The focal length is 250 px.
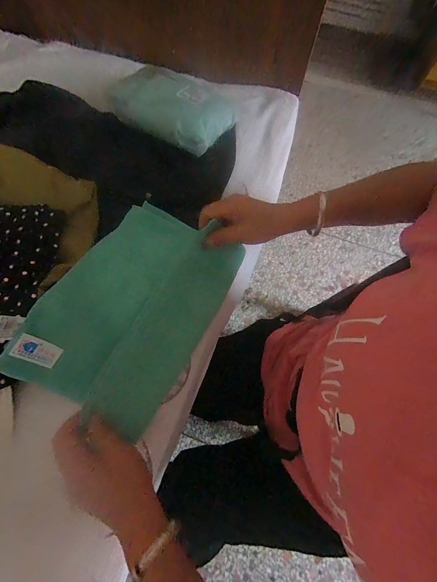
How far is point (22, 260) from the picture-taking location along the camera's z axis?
0.344 meters

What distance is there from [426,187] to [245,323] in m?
0.693

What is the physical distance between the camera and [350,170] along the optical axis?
3.774 feet

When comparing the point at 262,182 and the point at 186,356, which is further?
the point at 262,182

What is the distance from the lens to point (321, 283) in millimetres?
992

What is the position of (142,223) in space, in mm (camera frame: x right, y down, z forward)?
(-122, -108, 401)

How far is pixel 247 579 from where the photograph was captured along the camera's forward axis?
0.715 meters

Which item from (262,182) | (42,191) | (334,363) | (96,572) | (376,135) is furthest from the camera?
(376,135)

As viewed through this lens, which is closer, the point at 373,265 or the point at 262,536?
the point at 262,536

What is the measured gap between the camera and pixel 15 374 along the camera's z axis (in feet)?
0.994

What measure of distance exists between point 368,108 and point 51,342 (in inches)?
67.78

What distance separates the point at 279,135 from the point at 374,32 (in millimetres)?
1378

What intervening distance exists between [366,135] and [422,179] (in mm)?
1292

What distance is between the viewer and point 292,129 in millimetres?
521

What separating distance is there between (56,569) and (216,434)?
1.898 feet

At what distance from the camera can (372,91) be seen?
1344 millimetres

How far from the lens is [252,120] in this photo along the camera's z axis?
50.7 centimetres

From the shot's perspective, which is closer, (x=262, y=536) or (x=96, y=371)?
(x=96, y=371)

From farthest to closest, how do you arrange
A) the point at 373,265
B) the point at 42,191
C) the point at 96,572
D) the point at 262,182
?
1. the point at 373,265
2. the point at 262,182
3. the point at 42,191
4. the point at 96,572

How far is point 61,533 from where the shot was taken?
1.036ft

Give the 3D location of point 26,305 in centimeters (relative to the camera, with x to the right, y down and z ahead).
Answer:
(-24.2, 1.8, 31.7)

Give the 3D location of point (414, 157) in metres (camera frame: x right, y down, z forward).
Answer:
(0.894, -0.611, 1.144)

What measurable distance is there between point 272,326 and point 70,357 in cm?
41.1
